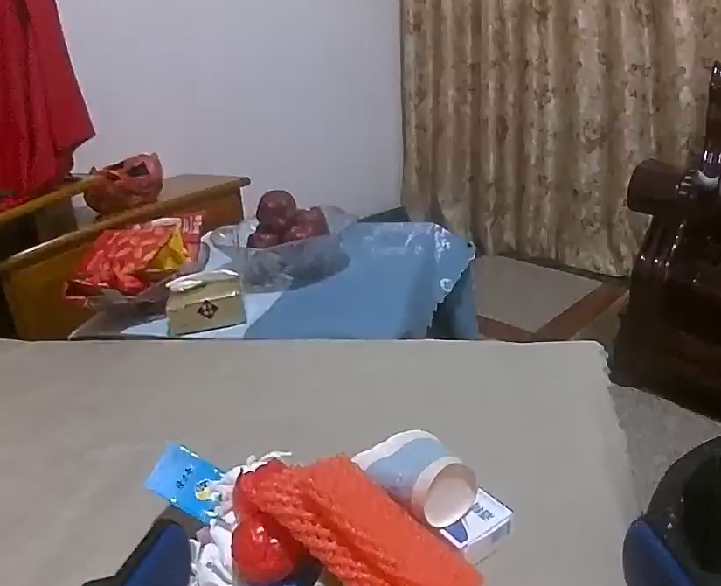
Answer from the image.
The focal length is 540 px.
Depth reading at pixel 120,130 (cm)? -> 172.7
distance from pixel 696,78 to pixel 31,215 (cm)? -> 225.4
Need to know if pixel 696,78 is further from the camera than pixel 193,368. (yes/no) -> Yes.
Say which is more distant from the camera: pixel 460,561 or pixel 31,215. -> pixel 31,215
